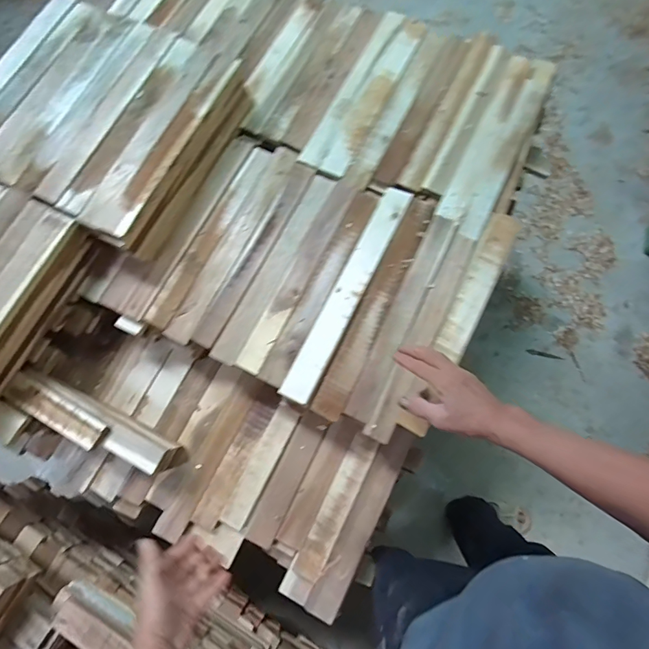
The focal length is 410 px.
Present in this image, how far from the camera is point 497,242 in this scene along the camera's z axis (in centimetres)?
80.0

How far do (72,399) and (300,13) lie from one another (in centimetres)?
96.6

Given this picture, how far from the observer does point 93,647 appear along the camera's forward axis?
69.4cm

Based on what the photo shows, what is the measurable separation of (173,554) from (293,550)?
250 millimetres

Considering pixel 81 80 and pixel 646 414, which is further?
pixel 646 414

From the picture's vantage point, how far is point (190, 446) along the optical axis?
784mm

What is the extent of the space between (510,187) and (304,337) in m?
0.55

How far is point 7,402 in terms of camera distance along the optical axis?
28.51 inches

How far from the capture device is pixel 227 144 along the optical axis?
2.793 feet

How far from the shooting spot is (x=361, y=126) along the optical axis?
2.822 ft

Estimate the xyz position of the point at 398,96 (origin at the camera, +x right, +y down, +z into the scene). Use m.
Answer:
(0.160, -0.490, 0.878)

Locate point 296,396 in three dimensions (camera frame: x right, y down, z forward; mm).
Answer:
(-48, 125, 705)

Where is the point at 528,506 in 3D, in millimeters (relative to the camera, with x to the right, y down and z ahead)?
(661, 589, 1323)

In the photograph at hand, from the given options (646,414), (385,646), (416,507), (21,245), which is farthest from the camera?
(646,414)

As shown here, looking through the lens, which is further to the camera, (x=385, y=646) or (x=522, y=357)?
(x=522, y=357)

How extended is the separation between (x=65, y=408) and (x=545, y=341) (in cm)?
146.8

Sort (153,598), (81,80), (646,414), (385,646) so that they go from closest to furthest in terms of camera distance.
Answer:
(153,598), (385,646), (81,80), (646,414)

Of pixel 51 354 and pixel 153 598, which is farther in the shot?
pixel 51 354

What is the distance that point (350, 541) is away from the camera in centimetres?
73.3

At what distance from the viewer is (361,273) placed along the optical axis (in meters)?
0.77

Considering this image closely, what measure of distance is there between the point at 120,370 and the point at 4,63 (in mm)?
661

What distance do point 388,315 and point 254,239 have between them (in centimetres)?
29.6

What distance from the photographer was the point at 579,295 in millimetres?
1512
